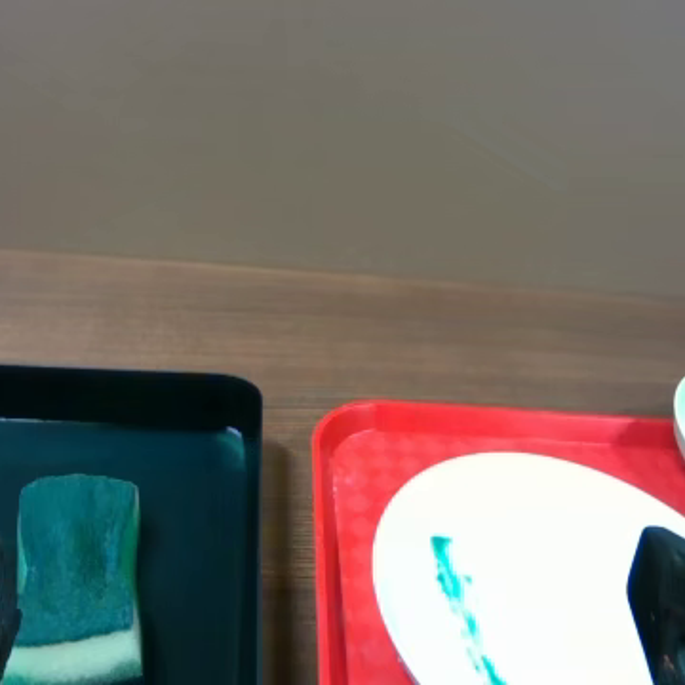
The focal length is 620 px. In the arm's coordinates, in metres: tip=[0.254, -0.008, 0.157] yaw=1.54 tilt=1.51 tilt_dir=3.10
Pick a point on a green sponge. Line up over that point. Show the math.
Green sponge: pixel (80, 630)
Going straight down, the gripper lands: below the image
Gap right in the image ≈ -0.076 m
Gap up in the image ≈ 0.081 m
Image right, in the arm's axes = (cos(yaw), sin(yaw)) = (cos(1.54), sin(1.54)) = (0.031, 1.000)
Image up, in the arm's axes = (-sin(yaw), cos(yaw)) = (-1.000, 0.031)
Move = gap right × image right + gap up × image up = -0.076 × (0.031, 1.000) + 0.081 × (-1.000, 0.031) = (-0.083, -0.073) m
Target = tip + move = (0.254, -0.008) + (-0.083, -0.073) = (0.171, -0.081) m
Distance to move = √((-0.083)² + (-0.073)²) = 0.111 m
Lined up before moving (within 0.02 m)? 0.111 ≥ 0.02, so no
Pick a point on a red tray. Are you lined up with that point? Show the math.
Red tray: pixel (381, 438)
Going straight down, the gripper lands: below the image
Gap right in the image ≈ 0.054 m
Gap up in the image ≈ 0.245 m
Image right, in the arm's axes = (cos(yaw), sin(yaw)) = (cos(1.54), sin(1.54)) = (0.031, 1.000)
Image up, in the arm's axes = (-sin(yaw), cos(yaw)) = (-1.000, 0.031)
Move = gap right × image right + gap up × image up = 0.054 × (0.031, 1.000) + 0.245 × (-1.000, 0.031) = (-0.243, 0.062) m
Target = tip + move = (0.254, -0.008) + (-0.243, 0.062) = (0.011, 0.054) m
Distance to move = √((-0.243)² + 0.062²) = 0.251 m
Lined up (within 0.02 m)? 0.251 ≥ 0.02, so no
